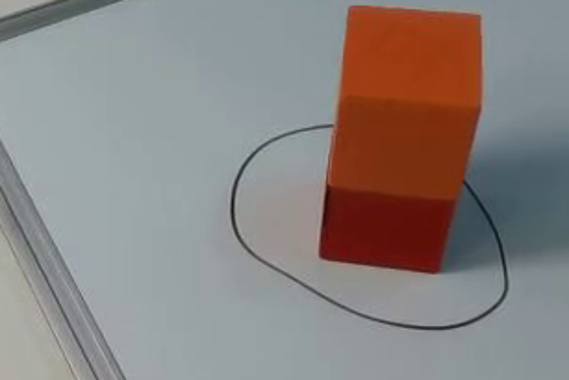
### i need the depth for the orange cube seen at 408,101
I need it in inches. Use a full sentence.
From the viewpoint of this photo, the orange cube seen at 408,101 is 15.7 inches away.

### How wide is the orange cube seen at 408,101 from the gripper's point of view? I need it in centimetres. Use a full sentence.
Measured across, the orange cube seen at 408,101 comes to 4.9 centimetres.

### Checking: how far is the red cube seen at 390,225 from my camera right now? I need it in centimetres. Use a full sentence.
The red cube seen at 390,225 sits 45.1 centimetres from the camera.

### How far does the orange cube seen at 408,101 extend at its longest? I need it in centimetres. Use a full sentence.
The estimated length of the orange cube seen at 408,101 is 10.8 centimetres.

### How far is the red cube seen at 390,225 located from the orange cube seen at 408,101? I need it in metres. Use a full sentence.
Between the red cube seen at 390,225 and the orange cube seen at 408,101, the distance is 0.069 metres.

